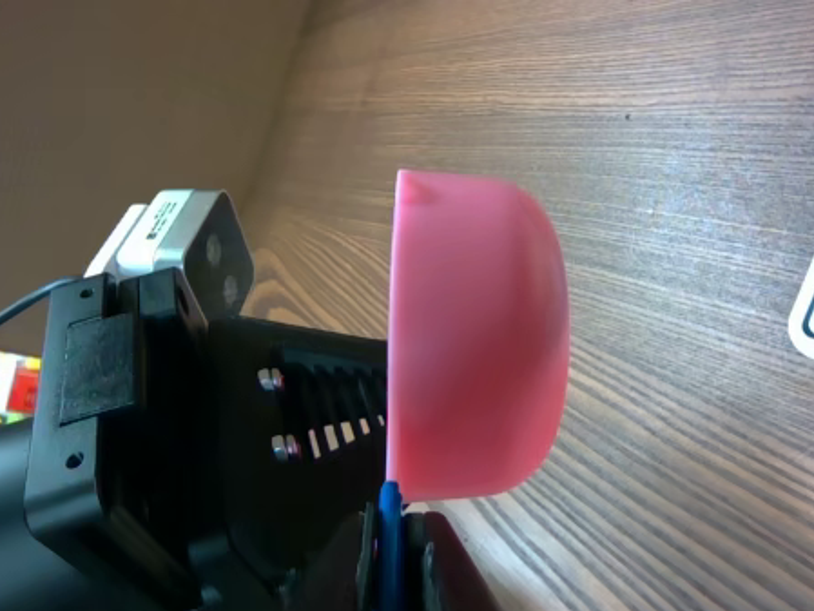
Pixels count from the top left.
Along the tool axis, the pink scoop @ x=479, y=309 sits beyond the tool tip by 3 cm.
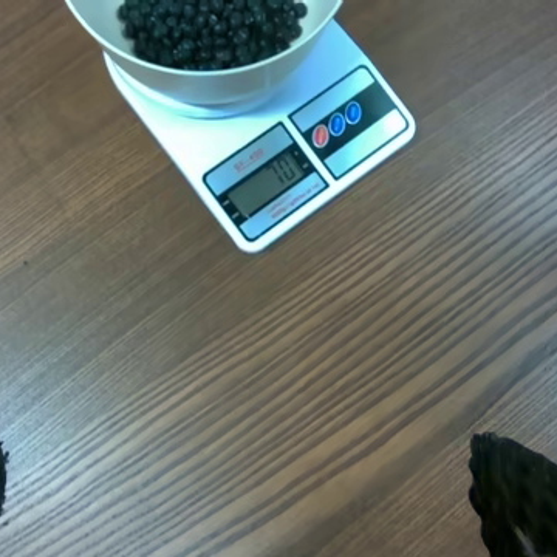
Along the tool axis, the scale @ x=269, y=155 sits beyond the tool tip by 27 cm.
